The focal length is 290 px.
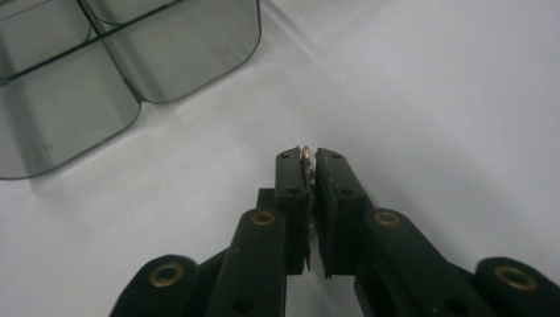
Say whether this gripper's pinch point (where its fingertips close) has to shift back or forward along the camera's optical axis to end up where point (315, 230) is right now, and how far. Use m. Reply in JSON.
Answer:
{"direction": "back", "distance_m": 0.024}

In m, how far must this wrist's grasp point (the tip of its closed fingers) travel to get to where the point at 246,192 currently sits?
0.023

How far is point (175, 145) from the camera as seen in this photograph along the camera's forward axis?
4.89 inches

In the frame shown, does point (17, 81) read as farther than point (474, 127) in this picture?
No

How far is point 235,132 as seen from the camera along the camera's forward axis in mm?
126

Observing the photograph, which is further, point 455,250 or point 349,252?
point 455,250

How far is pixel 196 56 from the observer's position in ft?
0.384

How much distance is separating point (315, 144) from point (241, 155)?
0.104ft

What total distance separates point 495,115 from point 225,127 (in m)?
0.120

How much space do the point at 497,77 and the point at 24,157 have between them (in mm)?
205

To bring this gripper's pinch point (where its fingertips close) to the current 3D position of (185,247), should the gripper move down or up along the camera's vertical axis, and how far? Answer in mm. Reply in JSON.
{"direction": "down", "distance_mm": 27}

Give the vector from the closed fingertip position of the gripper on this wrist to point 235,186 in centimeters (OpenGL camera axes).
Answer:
(-2.6, -0.5, -0.4)

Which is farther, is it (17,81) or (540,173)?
(540,173)

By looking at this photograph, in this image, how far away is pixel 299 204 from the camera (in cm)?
7.4

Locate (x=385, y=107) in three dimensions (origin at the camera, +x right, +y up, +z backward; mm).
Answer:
(47, 23, -129)

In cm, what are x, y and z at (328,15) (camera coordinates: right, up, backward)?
(2.6, 7.7, -15.4)

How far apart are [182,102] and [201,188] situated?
0.044 meters

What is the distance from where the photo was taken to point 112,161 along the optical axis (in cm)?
12.2

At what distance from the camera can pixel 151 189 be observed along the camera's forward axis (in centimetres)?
11.6

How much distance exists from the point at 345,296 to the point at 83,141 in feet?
0.393

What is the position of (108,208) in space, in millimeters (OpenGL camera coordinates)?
(-68, -20, -114)

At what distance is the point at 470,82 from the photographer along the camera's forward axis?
0.437ft

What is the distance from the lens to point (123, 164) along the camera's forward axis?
0.397ft

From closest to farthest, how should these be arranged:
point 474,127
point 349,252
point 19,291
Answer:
point 349,252, point 19,291, point 474,127

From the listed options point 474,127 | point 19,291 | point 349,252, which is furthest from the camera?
point 474,127

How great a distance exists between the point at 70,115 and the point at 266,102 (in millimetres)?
76

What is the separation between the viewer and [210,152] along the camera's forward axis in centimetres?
12.2
